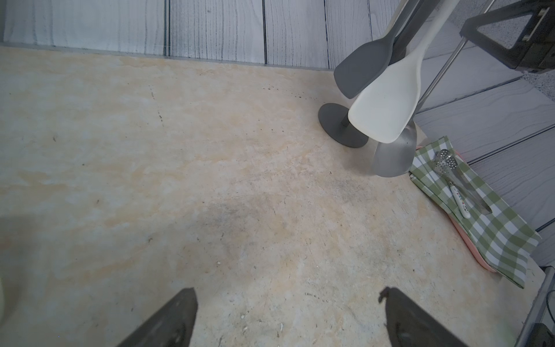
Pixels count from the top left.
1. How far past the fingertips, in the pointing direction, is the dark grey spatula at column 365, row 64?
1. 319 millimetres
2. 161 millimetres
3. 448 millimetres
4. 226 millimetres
1
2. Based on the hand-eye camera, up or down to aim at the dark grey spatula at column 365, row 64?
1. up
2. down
1
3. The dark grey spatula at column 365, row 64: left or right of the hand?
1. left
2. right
2
